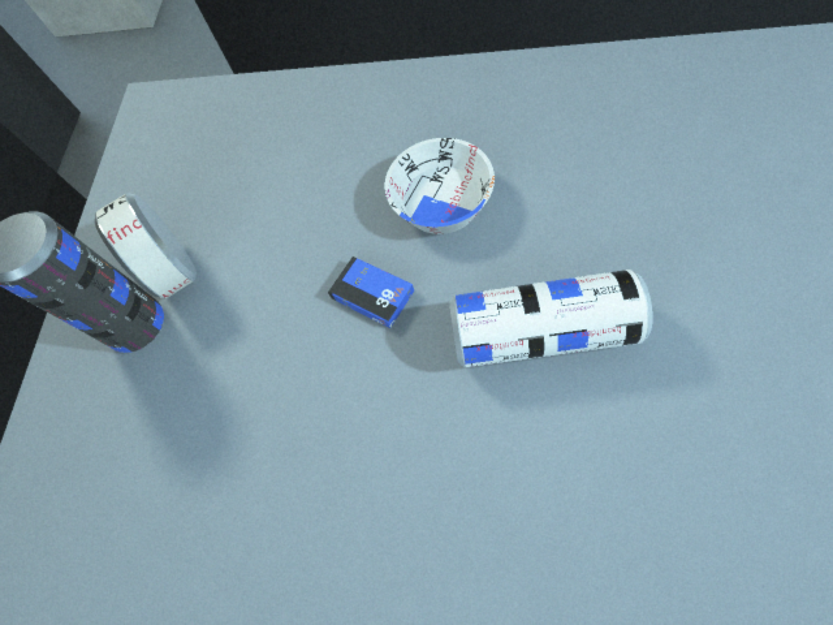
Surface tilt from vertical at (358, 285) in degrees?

approximately 90°

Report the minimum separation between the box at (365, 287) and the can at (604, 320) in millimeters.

approximately 41 mm

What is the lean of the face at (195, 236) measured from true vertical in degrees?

approximately 90°

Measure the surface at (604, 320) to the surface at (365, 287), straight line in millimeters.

approximately 185 mm

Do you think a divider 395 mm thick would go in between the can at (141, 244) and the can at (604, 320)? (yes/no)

no

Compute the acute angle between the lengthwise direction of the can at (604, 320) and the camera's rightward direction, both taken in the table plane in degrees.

approximately 6°

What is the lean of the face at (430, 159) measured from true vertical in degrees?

approximately 23°

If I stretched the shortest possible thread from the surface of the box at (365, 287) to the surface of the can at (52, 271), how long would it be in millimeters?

approximately 145 mm

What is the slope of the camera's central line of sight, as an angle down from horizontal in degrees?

approximately 64°

